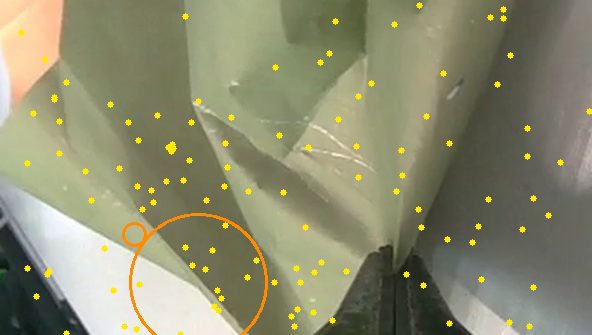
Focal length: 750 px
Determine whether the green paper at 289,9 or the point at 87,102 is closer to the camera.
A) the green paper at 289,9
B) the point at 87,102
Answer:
A)
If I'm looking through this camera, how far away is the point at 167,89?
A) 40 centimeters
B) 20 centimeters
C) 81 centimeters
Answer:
B)
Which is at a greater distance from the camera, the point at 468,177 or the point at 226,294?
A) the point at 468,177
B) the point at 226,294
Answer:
B)
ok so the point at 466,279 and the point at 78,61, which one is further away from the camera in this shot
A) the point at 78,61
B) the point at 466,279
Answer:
A)
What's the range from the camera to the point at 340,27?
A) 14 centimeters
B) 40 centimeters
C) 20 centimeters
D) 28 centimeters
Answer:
A)
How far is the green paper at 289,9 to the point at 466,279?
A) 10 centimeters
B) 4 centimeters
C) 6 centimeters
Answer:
C)
